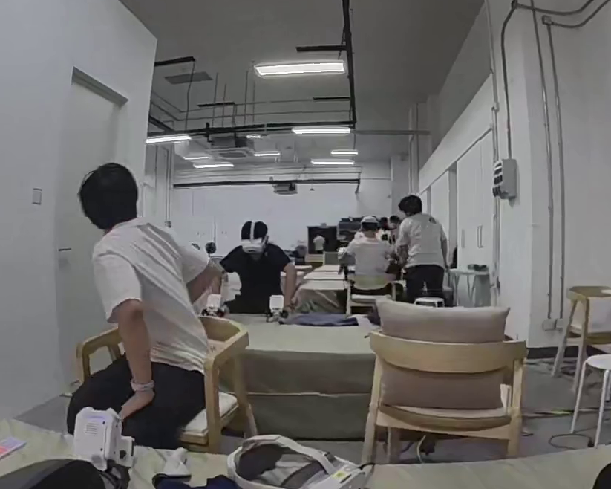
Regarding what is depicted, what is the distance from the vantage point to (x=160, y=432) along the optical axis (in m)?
1.114

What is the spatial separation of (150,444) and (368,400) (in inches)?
46.10

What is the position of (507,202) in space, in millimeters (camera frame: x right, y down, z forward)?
(2052, -450, 3981)

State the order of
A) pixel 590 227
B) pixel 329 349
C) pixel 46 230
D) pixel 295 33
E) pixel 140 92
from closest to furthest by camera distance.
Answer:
pixel 329 349 → pixel 46 230 → pixel 590 227 → pixel 140 92 → pixel 295 33

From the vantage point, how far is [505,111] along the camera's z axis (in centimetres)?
394.1

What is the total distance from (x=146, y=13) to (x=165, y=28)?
2.132 ft

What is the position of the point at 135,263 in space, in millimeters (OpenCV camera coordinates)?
(-538, 55, 1273)

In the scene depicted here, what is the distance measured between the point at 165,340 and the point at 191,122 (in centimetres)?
875.3

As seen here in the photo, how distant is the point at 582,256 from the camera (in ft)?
10.421

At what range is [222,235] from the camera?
8208mm

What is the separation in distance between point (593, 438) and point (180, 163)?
829.0 centimetres

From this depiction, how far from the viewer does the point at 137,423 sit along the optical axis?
1084 mm

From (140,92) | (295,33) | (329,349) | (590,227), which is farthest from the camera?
(295,33)

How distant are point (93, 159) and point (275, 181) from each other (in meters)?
5.100

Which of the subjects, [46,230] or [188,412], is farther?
[46,230]

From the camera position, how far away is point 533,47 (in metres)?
3.320

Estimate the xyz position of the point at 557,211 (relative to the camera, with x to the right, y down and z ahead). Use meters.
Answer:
(2.207, -0.316, 3.273)

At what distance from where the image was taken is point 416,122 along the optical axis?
8412 millimetres

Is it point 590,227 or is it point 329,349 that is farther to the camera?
point 590,227

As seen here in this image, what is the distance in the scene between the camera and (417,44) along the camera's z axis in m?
7.858

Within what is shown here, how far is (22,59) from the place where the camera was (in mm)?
2088

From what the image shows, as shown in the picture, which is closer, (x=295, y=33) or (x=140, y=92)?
(x=140, y=92)

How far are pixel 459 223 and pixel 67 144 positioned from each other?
5134 mm
